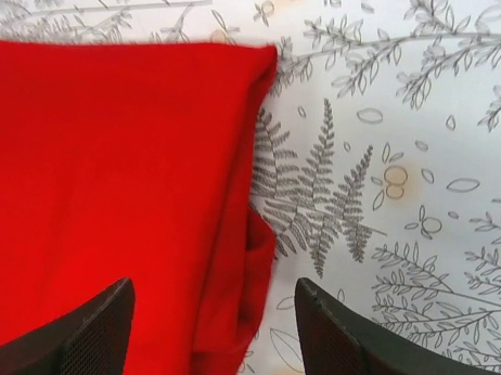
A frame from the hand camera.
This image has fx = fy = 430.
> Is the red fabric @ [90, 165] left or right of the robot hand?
left
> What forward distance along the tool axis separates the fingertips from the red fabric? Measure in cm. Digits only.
9.1
